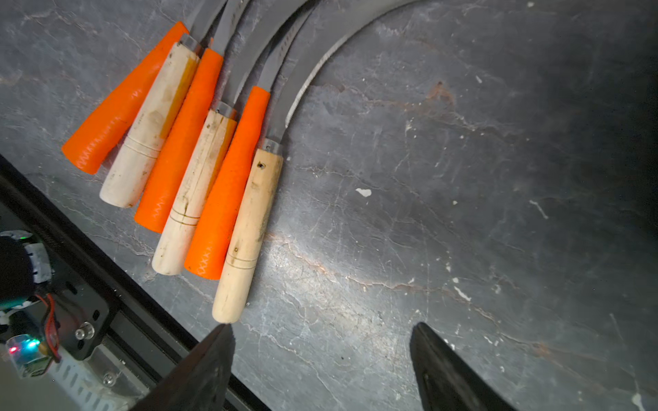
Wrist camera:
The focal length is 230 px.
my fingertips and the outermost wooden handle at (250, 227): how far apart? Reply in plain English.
I estimate 0.098 m.
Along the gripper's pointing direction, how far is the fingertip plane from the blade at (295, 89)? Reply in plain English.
Around 0.134 m forward.
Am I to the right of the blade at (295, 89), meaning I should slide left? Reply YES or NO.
YES
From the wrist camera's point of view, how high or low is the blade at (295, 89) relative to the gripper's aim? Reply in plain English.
Offset is 0.083 m up.
